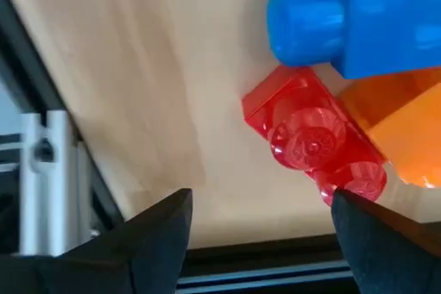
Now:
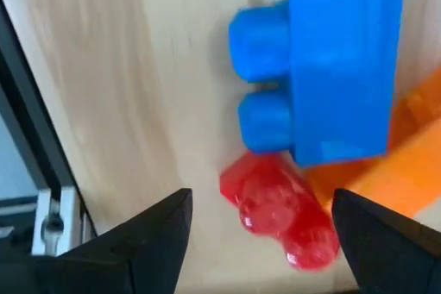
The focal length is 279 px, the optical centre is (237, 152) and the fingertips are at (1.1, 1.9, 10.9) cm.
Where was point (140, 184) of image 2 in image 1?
[141, 109]
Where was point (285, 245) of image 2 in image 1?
[319, 181]
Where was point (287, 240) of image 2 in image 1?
[323, 176]
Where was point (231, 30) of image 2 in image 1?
out of view
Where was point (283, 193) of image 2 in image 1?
[323, 118]
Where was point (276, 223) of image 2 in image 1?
[313, 155]
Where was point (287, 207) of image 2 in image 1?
[330, 133]
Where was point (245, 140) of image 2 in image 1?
[275, 49]
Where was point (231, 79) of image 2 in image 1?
out of view
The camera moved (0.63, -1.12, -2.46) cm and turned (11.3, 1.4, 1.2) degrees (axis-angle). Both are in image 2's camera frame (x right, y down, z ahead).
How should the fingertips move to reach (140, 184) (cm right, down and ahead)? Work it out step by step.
In image 1: (141, 109)
Lens distortion: small
Without the rotation = (141, 109) rotated by (-11.3, -1.4, -1.2) degrees = (134, 166)
Shift in y = 166 - 184 = -18 px
Pixels from centre = 166 - 152 = 14 px
Depth = (focal length × move down - pixels from centre × move ahead) / shift = (279 × (-1.12) - 14 × (-2.46)) / (-18) = (-312.48 - (-34.44)) / (-18) = -278.04 / (-18) = 15.4 cm
Right of the camera = (x - centre x) × depth / focal length = (140 - 237) × 15.4 / 279 = -5.4 cm
Down from the camera = (y - centre y) × depth / focal length = (184 - 152) × 15.4 / 279 = 1.8 cm
Offset = (right, down, depth) - fingertips = (-5.4, 1.8, 15.4) - (1.1, 1.9, 10.9) = (-6.5, -0.1, 4.5) cm
Would the fingertips close on that exact spot? no
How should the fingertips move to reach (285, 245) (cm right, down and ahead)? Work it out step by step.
In image 1: (319, 181)
Lens distortion: small
Without the rotation = (319, 181) rotated by (-11.3, -1.4, -1.2) degrees = (316, 236)
Shift in x = 316 - 285 = 31 px
Pixels from centre = 316 - 237 = 79 px
Depth = (focal length × move right - pixels from centre × move ahead) / shift = (279 × 0.63 - 79 × (-2.46)) / 31 = (175.77 - (-194.34)) / 31 = 370.11 / 31 = 11.9 cm
Right of the camera = (x - centre x) × depth / focal length = (285 - 237) × 11.9 / 279 = 2.0 cm
Down from the camera = (y - centre y) × depth / focal length = (245 - 152) × 11.9 / 279 = 4.0 cm
Offset = (right, down, depth) - fingertips = (2.0, 4.0, 11.9) - (1.1, 1.9, 10.9) = (0.9, 2.1, 1.0) cm
Would the fingertips close on that exact spot? no
